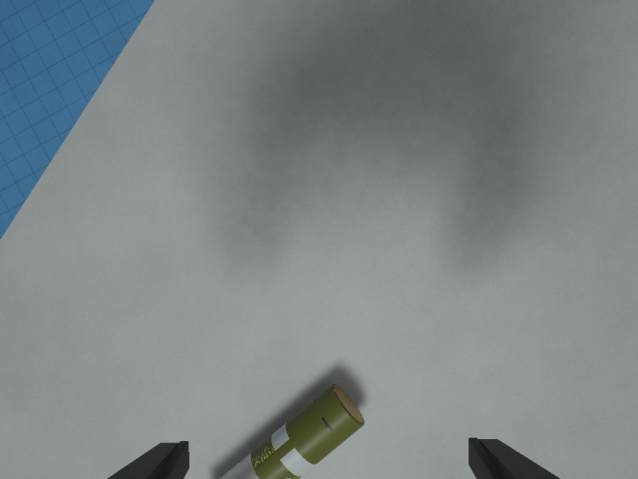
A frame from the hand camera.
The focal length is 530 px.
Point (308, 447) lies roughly 0.062 m from the fingertips.
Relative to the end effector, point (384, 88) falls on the right.
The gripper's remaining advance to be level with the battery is 0.057 m.
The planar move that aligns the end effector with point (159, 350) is 0.066 m left and 0.003 m up.
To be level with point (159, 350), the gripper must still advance 0.077 m.
